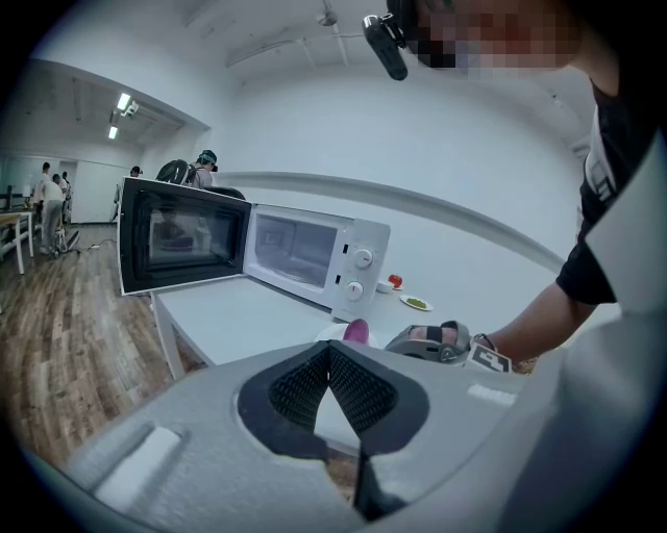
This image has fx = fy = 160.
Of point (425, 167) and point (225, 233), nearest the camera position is point (225, 233).
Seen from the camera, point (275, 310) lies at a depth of 37.3 centimetres.
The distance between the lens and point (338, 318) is 37.7 centimetres.
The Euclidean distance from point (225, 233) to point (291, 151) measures 147.8 centimetres.
